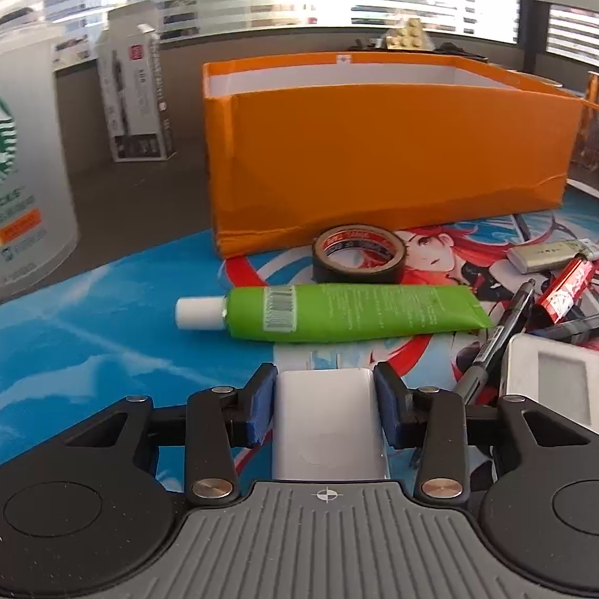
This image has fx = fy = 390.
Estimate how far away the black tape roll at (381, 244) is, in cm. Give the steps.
Actual size: about 5.3 cm
Edges: (312, 253), (406, 254)
Size in pixels = sqrt((406 - 312)^2 + (254 - 253)^2) = 94 px
Depth = focal length * actual size / size in pixels = 390 * 5.3 / 94 = 22.0 cm
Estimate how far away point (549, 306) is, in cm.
18.8
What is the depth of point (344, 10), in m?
0.448
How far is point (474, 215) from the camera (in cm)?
28.0
